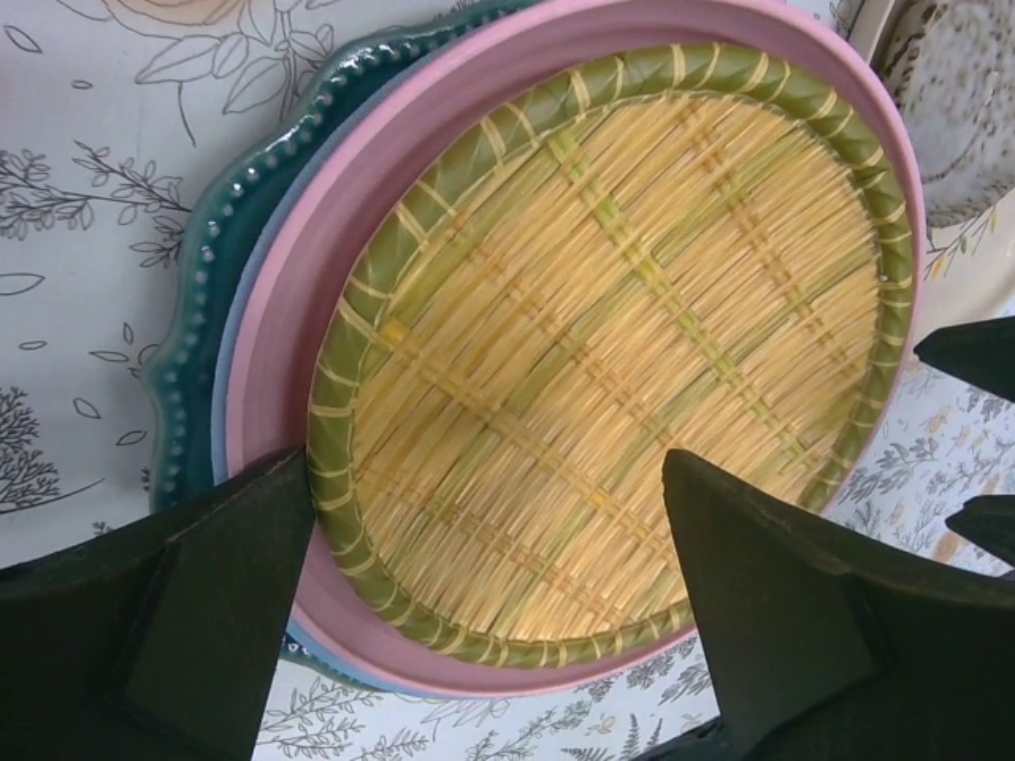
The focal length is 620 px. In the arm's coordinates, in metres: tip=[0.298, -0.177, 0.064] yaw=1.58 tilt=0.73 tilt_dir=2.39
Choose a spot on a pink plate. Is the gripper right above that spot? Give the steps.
Pink plate: at (501, 59)
Going straight down, the gripper lands at: (468, 445)
Offset right in the picture ≈ 0.003 m
Offset up in the picture ≈ 0.086 m
Picture right, in the arm's axes = (cos(yaw), sin(yaw)) = (cos(1.58), sin(1.58)) = (-0.009, 1.000)
Picture up, in the arm's axes = (-sin(yaw), cos(yaw)) = (-1.000, -0.009)
Move = offset right × picture right + offset up × picture up = 0.003 × (-0.009, 1.000) + 0.086 × (-1.000, -0.009) = (-0.086, 0.002) m
Target = tip + move = (0.298, -0.177) + (-0.086, 0.002) = (0.212, -0.175) m
Distance to move = √((-0.086)² + 0.002²) = 0.086 m
Lined up (within 0.02 m)? 0.086 ≥ 0.02, so no
